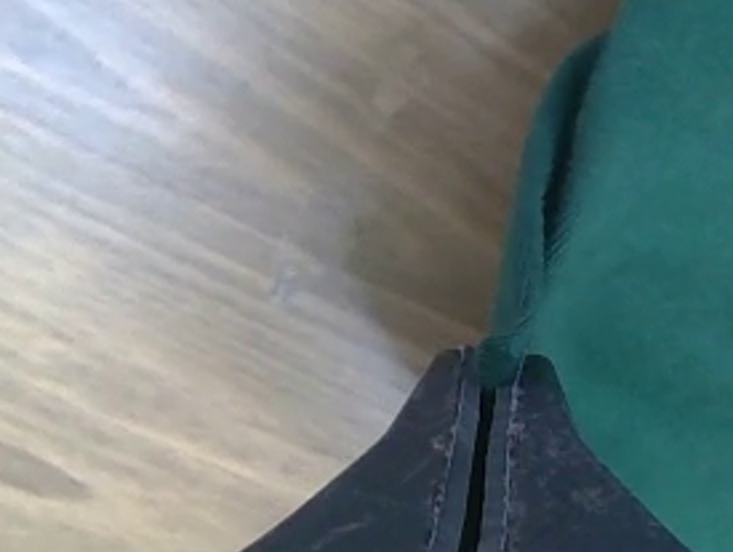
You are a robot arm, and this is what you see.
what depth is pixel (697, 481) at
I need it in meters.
0.21
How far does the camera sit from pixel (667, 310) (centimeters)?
19
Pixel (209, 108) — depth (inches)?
7
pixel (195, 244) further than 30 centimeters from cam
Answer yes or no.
No.
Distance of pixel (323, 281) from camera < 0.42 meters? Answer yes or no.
Yes.
